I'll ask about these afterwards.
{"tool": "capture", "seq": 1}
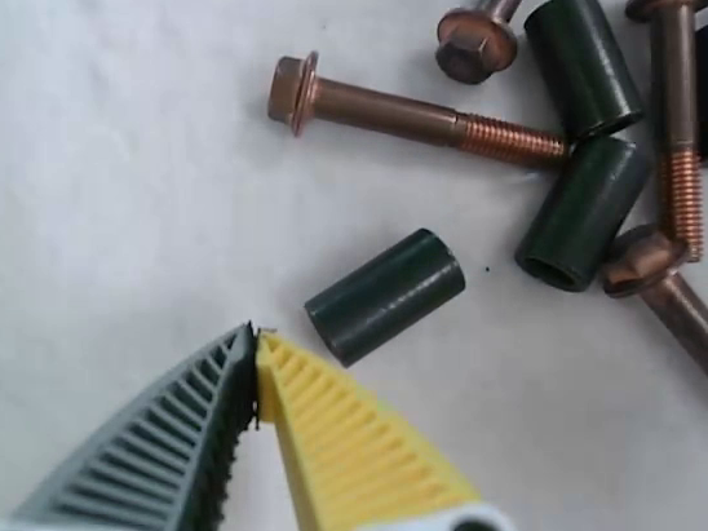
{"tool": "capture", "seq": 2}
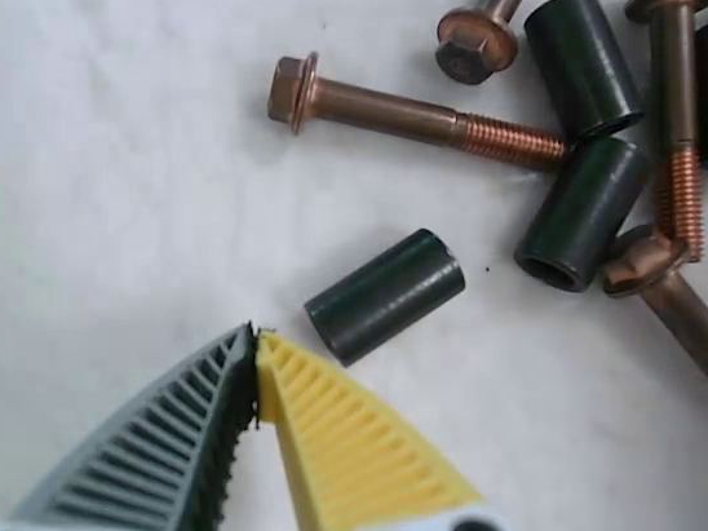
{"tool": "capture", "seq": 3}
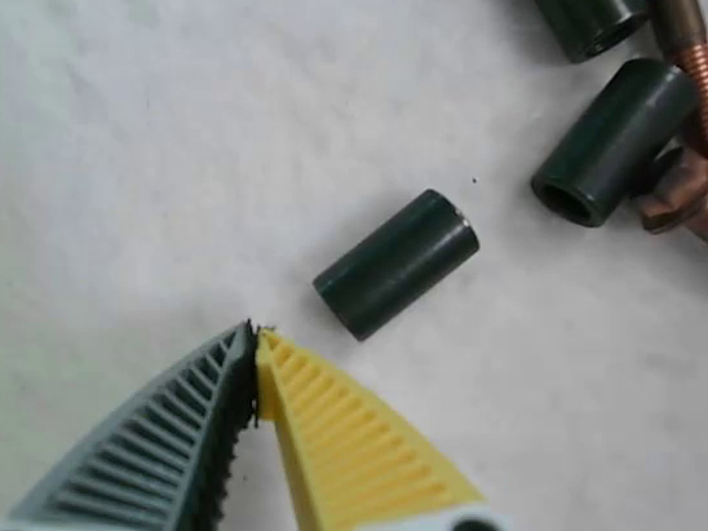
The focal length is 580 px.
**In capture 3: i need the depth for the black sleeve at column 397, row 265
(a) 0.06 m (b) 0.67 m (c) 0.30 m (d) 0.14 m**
d

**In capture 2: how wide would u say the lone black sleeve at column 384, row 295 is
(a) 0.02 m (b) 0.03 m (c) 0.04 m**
a

